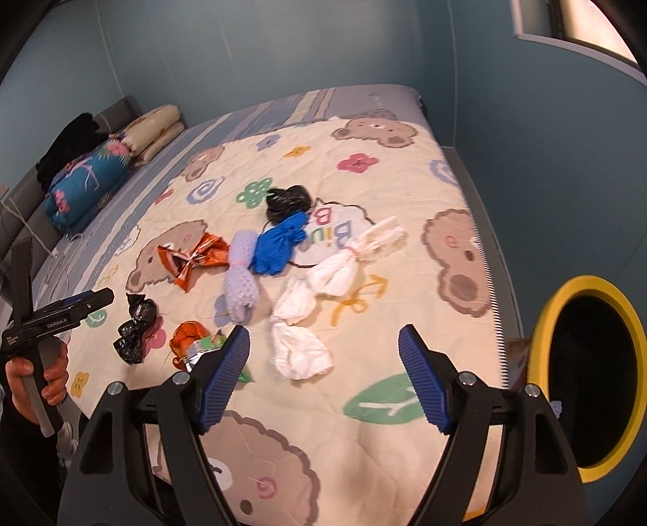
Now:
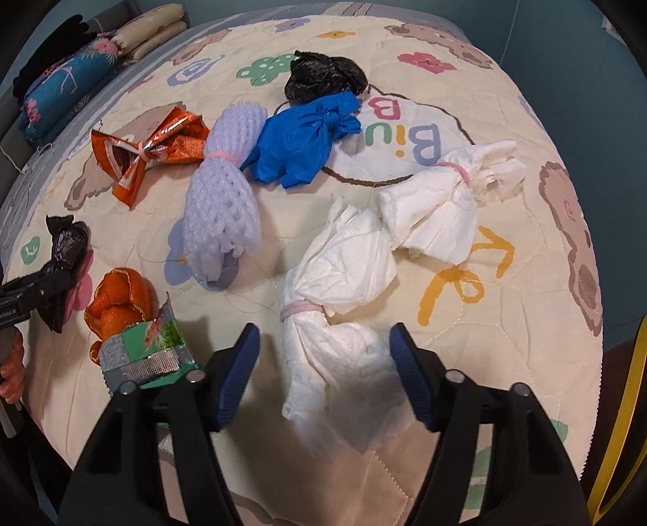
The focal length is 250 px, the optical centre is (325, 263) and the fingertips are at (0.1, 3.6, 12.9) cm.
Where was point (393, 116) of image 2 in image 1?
[326, 221]
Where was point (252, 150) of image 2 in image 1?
[252, 257]
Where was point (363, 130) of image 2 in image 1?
[309, 235]
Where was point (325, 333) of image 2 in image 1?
[286, 328]
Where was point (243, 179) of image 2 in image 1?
[249, 273]
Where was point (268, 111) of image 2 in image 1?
[258, 231]
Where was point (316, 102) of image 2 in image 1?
[282, 224]
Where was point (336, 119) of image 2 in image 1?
[292, 234]
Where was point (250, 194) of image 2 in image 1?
[253, 280]
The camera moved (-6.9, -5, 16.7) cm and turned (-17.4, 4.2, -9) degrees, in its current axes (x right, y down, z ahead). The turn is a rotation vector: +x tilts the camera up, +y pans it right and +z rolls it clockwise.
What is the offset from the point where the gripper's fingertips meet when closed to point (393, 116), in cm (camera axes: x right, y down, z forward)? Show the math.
Same point in image 1: (326, 221)
Lens distortion: too large to triangulate
Depth ≈ 19.6 cm
Right of the camera ≈ 6.3 cm
Down from the camera ≈ -13.6 cm
Offset = (right, down, depth) - fingertips = (6.3, -13.6, 19.6) - (0.1, 3.6, 12.9) = (6.2, -17.2, 6.7) cm
Between the fingers? no
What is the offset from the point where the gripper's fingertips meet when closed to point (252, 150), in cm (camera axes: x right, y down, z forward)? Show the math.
Same point in image 1: (252, 257)
Lens distortion: too large to triangulate
Depth ≈ 16.9 cm
Right of the camera ≈ -5.5 cm
Down from the camera ≈ -8.5 cm
Offset = (right, down, depth) - fingertips = (-5.5, -8.5, 16.9) - (0.1, 3.6, 12.9) = (-5.6, -12.1, 4.0) cm
Between the fingers? no
